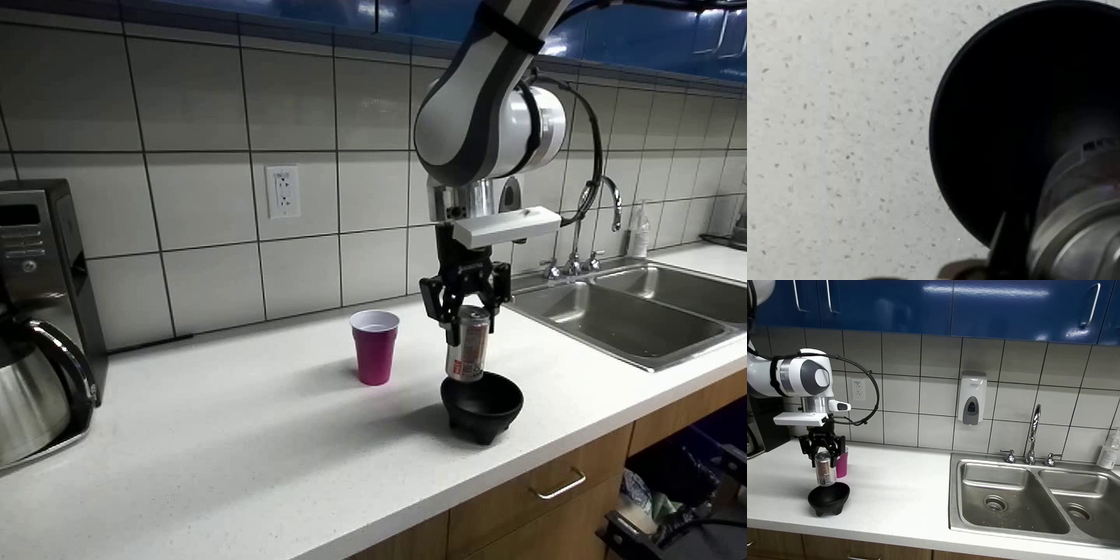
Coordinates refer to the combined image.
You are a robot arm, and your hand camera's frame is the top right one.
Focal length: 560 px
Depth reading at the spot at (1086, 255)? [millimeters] Around 134 mm
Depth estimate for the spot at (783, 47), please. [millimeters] Around 330 mm
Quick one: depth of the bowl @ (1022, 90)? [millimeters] Around 280 mm
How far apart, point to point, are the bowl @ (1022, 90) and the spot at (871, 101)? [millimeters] Around 90 mm
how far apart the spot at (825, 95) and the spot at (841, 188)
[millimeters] Around 54 mm
